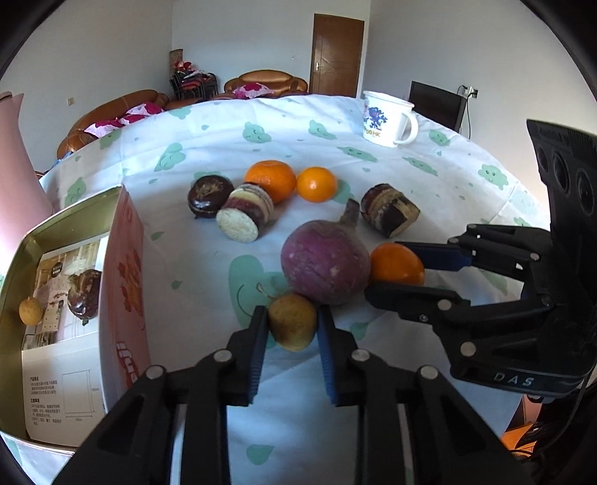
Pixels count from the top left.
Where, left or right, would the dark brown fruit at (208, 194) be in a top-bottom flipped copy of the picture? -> Left
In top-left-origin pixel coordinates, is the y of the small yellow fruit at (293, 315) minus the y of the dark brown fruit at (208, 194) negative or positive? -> Positive
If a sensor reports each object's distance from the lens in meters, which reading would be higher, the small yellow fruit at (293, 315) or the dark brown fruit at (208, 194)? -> The dark brown fruit
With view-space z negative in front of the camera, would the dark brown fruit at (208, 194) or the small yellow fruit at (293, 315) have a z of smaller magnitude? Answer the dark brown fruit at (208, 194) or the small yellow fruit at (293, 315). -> The small yellow fruit
